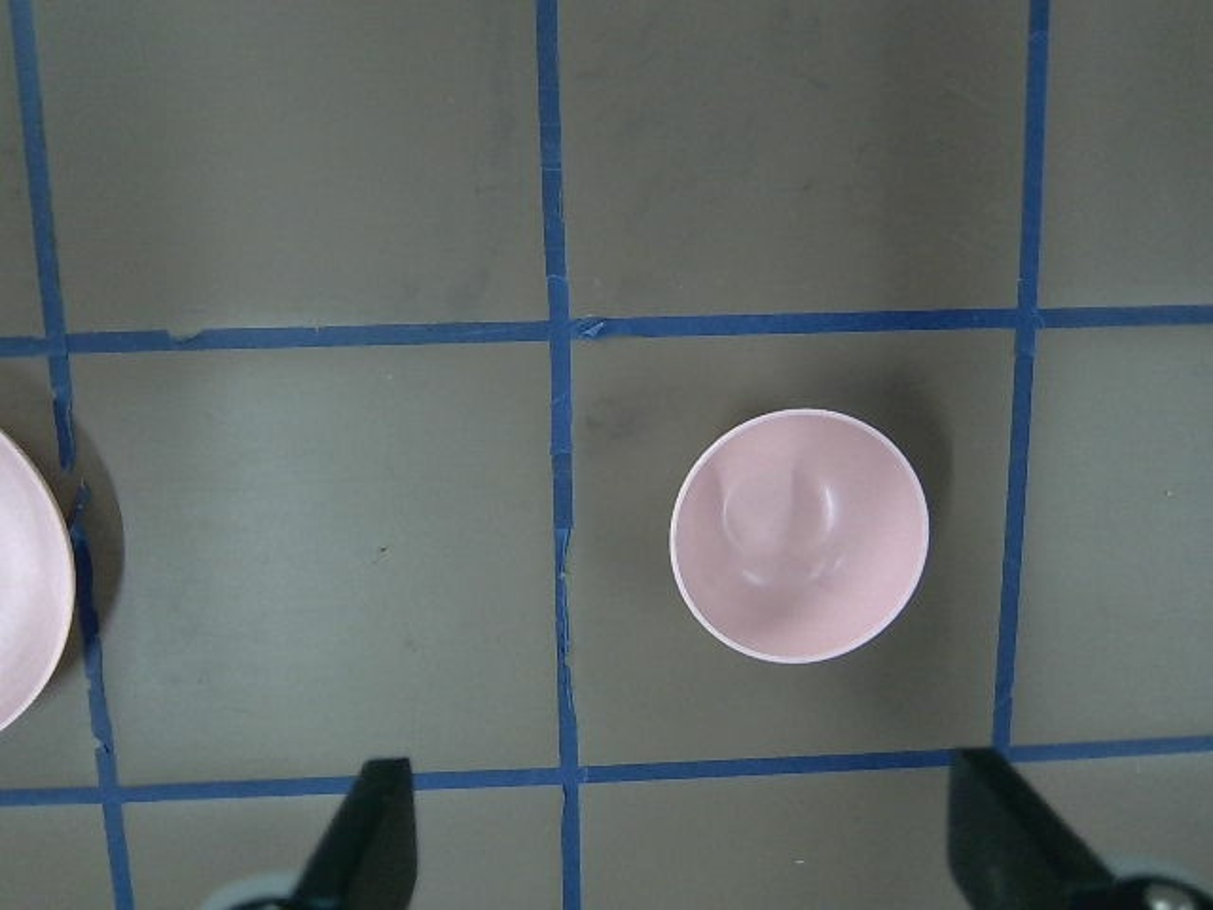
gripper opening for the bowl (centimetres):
11.9
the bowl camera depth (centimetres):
45.2
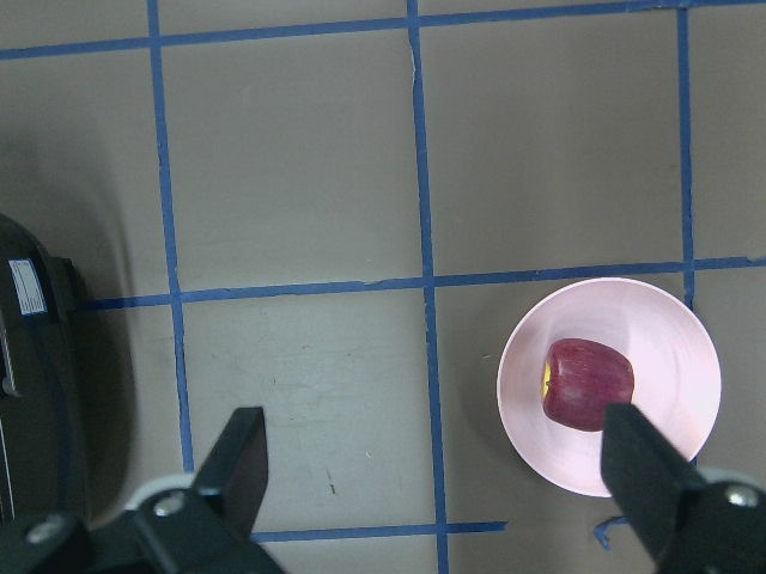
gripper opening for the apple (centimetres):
6.5
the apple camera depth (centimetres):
44.8
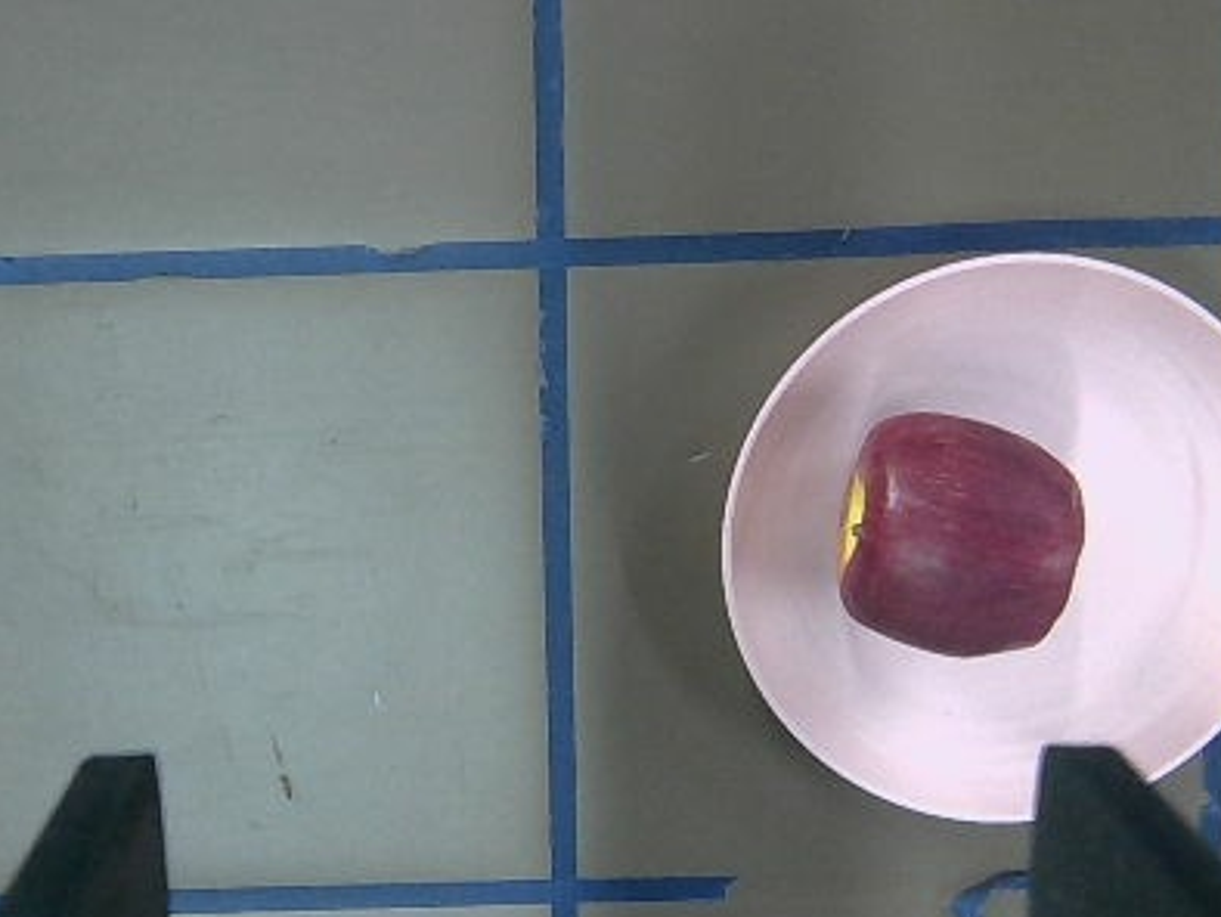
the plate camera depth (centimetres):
49.3
